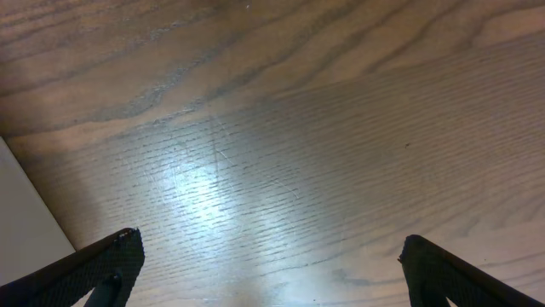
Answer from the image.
Find the depth of point [270, 255]. (Unit: millimeters)
Answer:
256 millimetres.
Given 510 millimetres, is point [538, 159] nearer the camera than that?
Answer:
Yes.
I'd like to know the distance between point [270, 255] and point [446, 49]. (Unit: millimeters)
Answer:
218 millimetres.
how far away is point [498, 105] from the camera in this shot
(Unit: millimeters)
Answer:
213 millimetres.
So how far away from us is point [376, 147] in this picture, in millimeters?
Answer:
219 millimetres.
